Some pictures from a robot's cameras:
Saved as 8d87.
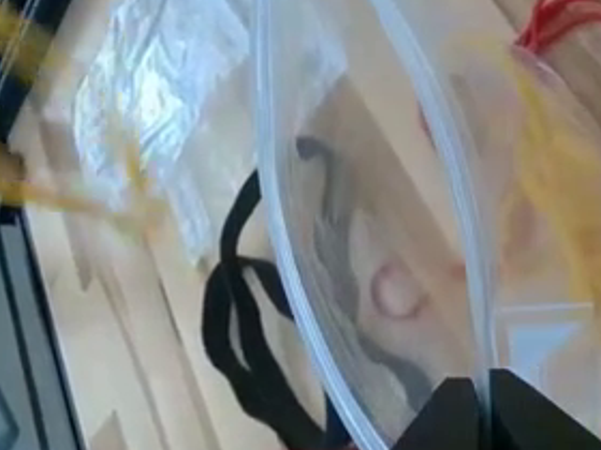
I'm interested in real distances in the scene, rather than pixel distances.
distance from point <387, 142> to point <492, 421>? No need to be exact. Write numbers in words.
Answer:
Twenty-two centimetres
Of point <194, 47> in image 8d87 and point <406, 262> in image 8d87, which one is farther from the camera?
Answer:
Point <194, 47> in image 8d87
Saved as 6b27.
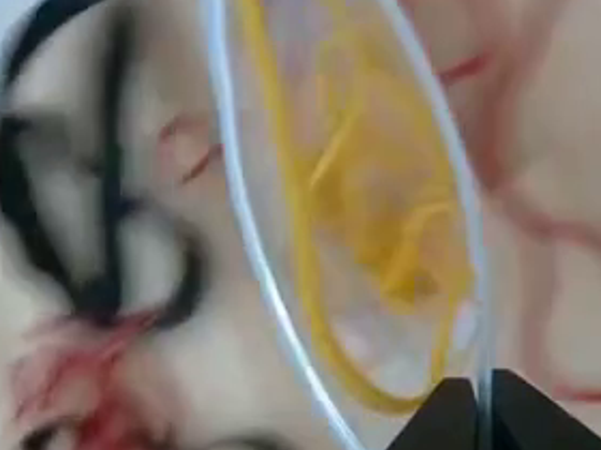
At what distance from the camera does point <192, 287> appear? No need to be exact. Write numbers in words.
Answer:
Twenty-eight centimetres
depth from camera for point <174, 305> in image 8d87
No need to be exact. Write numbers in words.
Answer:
Forty-two centimetres
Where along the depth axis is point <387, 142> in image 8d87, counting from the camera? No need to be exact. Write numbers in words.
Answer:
Thirty centimetres
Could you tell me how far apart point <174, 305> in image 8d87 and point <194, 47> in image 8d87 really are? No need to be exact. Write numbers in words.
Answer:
Fifteen centimetres
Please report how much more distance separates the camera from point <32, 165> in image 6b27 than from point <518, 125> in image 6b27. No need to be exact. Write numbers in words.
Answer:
Fifteen centimetres
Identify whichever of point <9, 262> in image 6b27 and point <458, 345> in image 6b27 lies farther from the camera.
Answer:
Point <9, 262> in image 6b27
